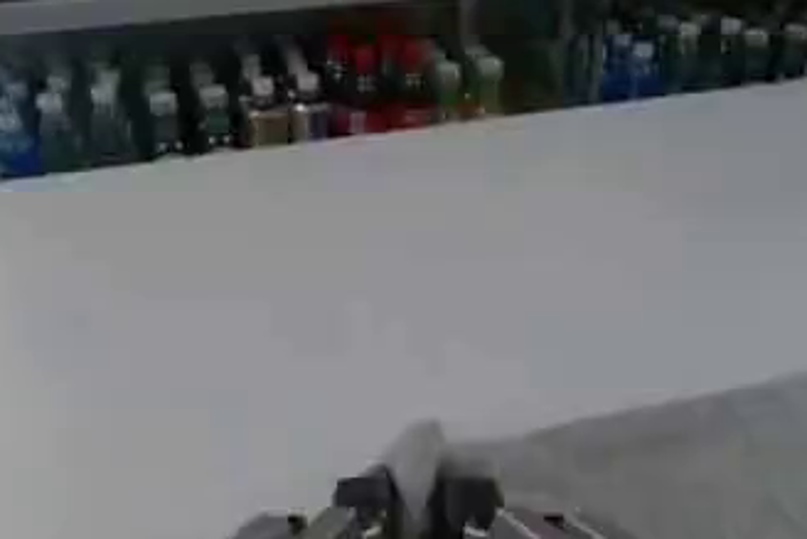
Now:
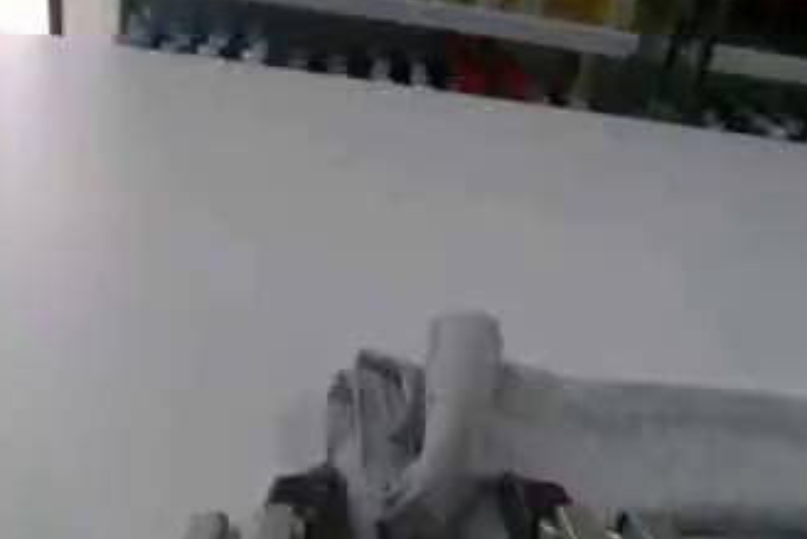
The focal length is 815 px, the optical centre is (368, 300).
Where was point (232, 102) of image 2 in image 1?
[113, 248]
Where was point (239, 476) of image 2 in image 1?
out of view
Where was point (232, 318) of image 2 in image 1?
out of view
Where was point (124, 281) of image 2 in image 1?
out of view
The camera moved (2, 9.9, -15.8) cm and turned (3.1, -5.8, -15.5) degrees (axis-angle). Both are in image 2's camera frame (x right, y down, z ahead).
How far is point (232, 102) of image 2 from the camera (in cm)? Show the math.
Same point in image 1: (113, 248)
Lens distortion: small
Corrected for the turn = (113, 248) rotated by (-3.1, 5.8, 15.5) degrees = (217, 239)
Disparity in y = 239 - 102 = 137 px
Pixels from centre = 239 - 300 = -61 px
Depth = (focal length × move down - pixels from centre × move ahead) / disparity = (815 × 9.9 - (-61) × (-15.8)) / 137 = (8068.5 - 963.8) / 137 = 7104.7 / 137 = 51.9 cm
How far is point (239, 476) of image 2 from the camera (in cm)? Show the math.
Same point in image 1: out of view, so can't triangulate
Depth ≈ 23.3 cm
